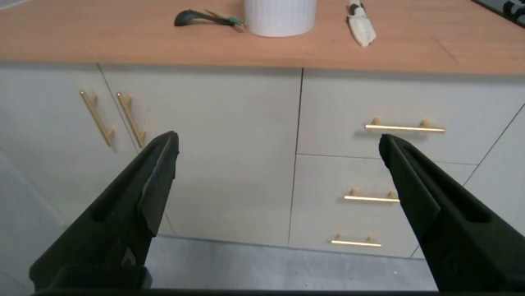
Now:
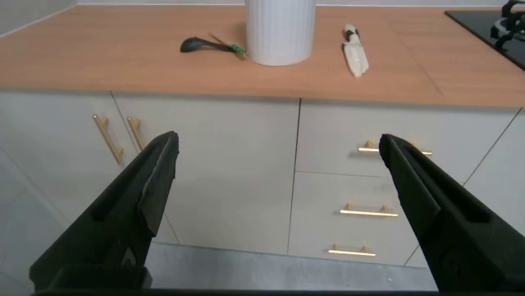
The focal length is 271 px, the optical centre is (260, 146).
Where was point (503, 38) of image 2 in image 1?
[518, 11]
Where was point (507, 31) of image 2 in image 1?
[522, 4]
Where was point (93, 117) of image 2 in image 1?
[80, 93]
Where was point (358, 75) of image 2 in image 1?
[364, 44]
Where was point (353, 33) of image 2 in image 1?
[358, 6]
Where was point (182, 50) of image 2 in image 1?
[176, 24]
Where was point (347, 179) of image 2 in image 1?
[352, 162]
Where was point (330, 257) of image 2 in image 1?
[333, 249]
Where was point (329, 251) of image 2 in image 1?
[332, 241]
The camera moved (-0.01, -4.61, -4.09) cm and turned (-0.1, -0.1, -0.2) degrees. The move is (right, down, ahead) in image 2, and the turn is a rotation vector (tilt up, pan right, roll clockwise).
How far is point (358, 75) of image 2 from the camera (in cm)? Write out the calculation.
In image 1: (364, 44)
Lens distortion: small
Corrected for the turn = (364, 44) rotated by (0.1, 0.1, 0.2) degrees = (365, 44)
Parallax in y = 44 - 75 = -31 px
Pixels from centre = 44 - 146 = -102 px
Depth = (focal length × move down - pixels from centre × move ahead) / parallax = (271 × (-4.61) - (-102) × (-4.09)) / (-31) = (-1249.31 - 417.18) / (-31) = -1666.49 / (-31) = 53.8 cm
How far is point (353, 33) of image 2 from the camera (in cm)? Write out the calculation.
In image 1: (358, 6)
Lens distortion: small
Corrected for the turn = (358, 6) rotated by (0.1, 0.1, 0.2) degrees = (359, 6)
Parallax in y = 6 - 33 = -27 px
Pixels from centre = 6 - 146 = -140 px
Depth = (focal length × move down - pixels from centre × move ahead) / parallax = (271 × (-4.61) - (-140) × (-4.09)) / (-27) = (-1249.31 - 572.6) / (-27) = -1821.91 / (-27) = 67.5 cm
